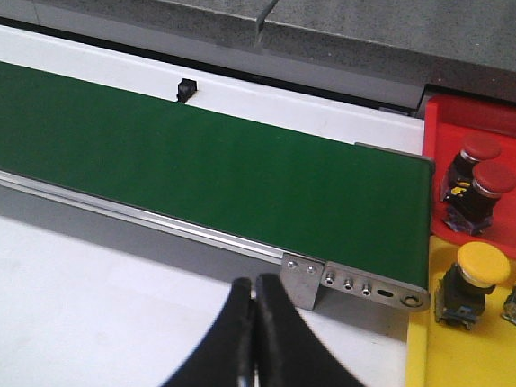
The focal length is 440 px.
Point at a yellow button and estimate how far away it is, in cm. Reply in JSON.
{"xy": [484, 264], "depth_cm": 33.4}
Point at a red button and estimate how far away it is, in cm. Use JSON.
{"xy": [493, 175], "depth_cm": 40.1}
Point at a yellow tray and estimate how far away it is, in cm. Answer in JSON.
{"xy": [484, 371], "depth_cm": 35.3}
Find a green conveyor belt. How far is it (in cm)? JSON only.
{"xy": [308, 195], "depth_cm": 38.8}
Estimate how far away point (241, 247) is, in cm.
35.7
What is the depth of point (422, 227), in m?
0.369
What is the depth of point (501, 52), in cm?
53.9
